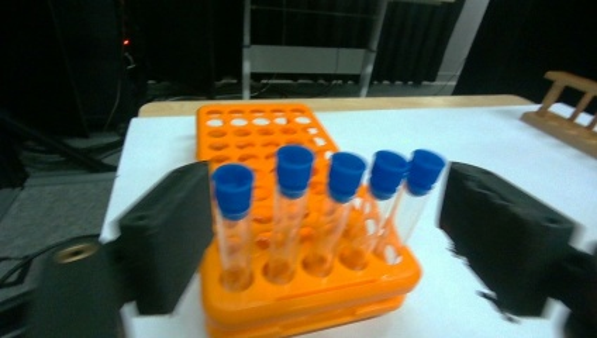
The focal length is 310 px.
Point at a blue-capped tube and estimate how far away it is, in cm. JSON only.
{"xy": [294, 157], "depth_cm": 12.7}
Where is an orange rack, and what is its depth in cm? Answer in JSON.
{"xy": [242, 130], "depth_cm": 29.6}
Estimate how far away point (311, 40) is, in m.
1.943
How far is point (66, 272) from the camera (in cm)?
5.4
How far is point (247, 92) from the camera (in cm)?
175.4
